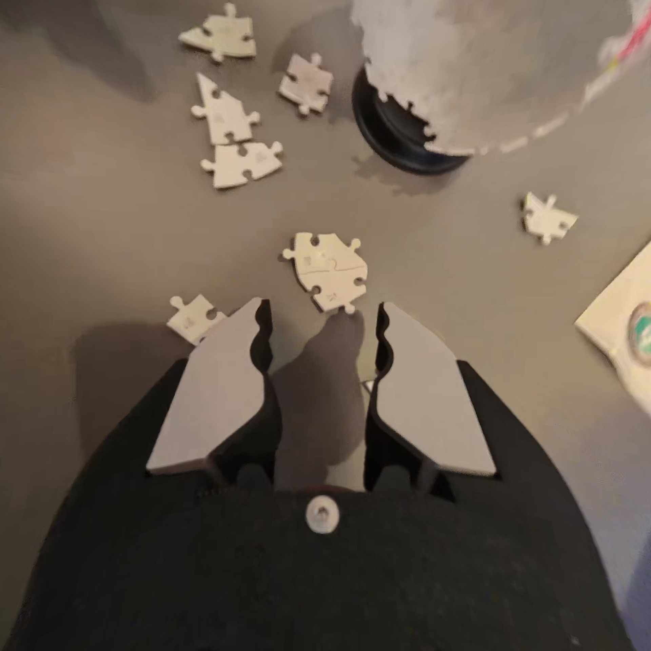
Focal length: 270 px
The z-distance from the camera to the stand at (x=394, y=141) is 6.7 inches.
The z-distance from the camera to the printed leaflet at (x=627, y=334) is 7.4 inches.
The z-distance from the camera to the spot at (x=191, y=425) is 2.7 inches.
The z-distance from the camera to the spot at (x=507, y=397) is 6.7 inches.
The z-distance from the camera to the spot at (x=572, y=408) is 6.9 inches.
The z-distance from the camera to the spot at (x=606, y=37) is 3.5 inches.
